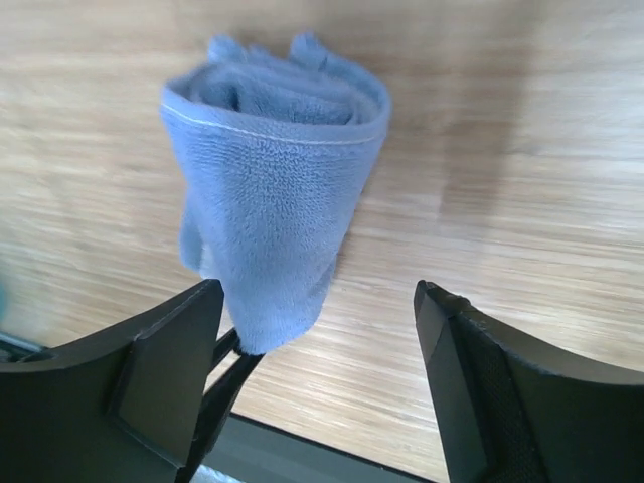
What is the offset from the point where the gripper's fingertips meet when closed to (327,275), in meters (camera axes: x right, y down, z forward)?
(0.005, -0.003, 0.029)

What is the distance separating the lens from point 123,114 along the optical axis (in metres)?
0.210

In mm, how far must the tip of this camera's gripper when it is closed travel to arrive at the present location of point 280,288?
18

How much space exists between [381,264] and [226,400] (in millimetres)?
96

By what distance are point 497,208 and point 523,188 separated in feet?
0.042

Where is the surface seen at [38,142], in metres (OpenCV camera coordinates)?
(-0.182, -0.063, 0.249)

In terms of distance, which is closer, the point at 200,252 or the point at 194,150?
the point at 194,150

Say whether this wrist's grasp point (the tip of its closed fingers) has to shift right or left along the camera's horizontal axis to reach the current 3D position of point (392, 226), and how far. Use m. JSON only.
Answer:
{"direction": "right", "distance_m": 0.035}

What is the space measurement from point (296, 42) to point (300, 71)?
15 millimetres

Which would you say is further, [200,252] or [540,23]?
[200,252]

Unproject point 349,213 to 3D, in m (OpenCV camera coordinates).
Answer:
(0.010, -0.010, 0.152)

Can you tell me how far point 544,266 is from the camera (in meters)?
0.166

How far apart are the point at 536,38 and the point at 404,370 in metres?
0.178

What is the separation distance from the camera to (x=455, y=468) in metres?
0.104

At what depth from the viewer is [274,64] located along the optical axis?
0.490ft

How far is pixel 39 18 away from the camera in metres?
0.198

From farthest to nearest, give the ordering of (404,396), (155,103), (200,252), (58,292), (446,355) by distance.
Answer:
(58,292) > (404,396) > (200,252) > (155,103) > (446,355)

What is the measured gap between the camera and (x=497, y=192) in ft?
0.516

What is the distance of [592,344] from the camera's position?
0.176 meters

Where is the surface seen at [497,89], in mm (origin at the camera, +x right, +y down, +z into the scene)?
(62, -54, 138)

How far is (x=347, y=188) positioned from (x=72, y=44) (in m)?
0.170

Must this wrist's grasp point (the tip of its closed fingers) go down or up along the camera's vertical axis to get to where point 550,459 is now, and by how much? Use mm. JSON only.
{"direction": "down", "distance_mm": 18}

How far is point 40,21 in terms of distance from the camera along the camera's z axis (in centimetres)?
19.9

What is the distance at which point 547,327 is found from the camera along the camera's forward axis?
180 mm

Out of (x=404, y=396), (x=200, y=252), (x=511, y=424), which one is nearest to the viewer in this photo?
(x=511, y=424)

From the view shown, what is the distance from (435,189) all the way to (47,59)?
0.215 metres
